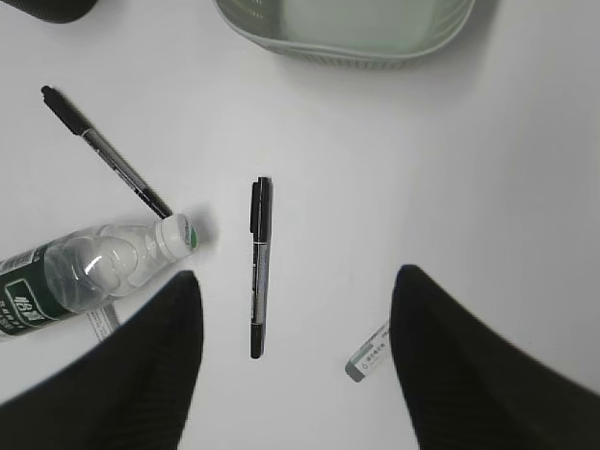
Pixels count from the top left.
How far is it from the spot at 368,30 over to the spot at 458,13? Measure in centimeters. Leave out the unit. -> 7.9
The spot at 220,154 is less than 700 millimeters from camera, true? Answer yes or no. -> yes
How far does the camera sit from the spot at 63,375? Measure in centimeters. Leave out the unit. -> 7.7
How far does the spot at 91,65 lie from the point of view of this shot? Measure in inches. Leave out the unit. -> 14.4
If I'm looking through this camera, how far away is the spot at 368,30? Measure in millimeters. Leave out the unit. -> 332
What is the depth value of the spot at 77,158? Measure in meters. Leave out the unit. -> 0.376
